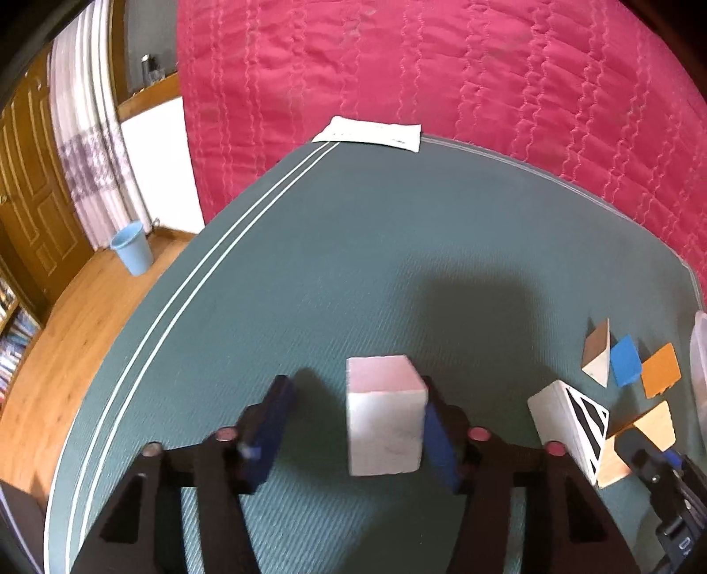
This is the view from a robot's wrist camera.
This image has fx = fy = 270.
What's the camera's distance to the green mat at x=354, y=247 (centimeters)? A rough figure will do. 19
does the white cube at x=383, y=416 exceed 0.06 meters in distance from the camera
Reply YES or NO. YES
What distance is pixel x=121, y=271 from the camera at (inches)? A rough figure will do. 43
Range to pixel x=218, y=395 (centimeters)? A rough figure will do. 12
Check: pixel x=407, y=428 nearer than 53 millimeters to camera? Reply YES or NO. NO
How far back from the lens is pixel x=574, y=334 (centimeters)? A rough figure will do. 15
